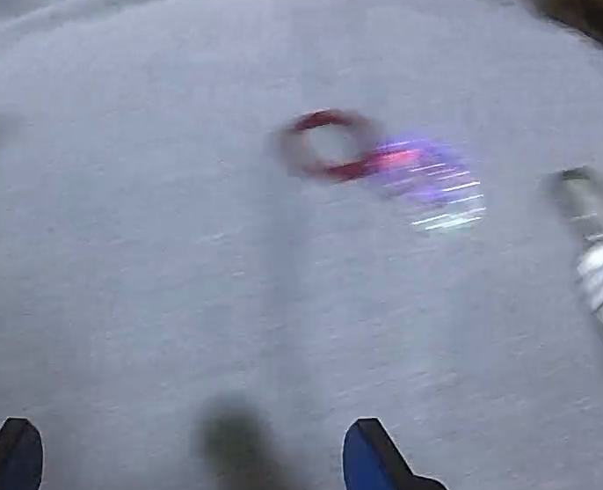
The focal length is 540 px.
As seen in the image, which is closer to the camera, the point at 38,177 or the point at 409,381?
the point at 409,381

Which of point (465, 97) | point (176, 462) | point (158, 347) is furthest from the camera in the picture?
point (465, 97)

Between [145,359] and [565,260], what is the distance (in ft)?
0.700

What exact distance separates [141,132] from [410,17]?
11.68 inches

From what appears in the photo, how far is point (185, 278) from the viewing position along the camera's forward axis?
206 mm

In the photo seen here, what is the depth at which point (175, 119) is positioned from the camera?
27.5cm

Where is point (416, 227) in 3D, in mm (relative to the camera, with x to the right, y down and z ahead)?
(54, -9, 250)

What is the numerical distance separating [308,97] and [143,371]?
0.198 m

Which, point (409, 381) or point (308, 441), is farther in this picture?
point (409, 381)

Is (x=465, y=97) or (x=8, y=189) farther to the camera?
(x=465, y=97)

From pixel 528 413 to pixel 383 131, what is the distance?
0.563 ft

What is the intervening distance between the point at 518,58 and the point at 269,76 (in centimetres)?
25.5

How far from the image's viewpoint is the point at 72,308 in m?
0.188

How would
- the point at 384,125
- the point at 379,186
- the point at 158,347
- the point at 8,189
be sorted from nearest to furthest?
the point at 158,347 → the point at 8,189 → the point at 379,186 → the point at 384,125

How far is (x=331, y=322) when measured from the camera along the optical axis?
0.205 m

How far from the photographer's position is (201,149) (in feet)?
0.857

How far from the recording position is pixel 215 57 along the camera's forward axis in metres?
0.328

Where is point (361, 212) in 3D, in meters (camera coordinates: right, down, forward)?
(0.028, -0.015, 0.249)

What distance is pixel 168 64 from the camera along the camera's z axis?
315 mm

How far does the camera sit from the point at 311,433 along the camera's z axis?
0.173 meters

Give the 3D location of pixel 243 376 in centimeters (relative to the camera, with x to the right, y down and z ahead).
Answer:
(-2.0, 4.6, 18.3)

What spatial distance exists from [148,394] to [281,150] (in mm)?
145

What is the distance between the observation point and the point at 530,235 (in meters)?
0.267
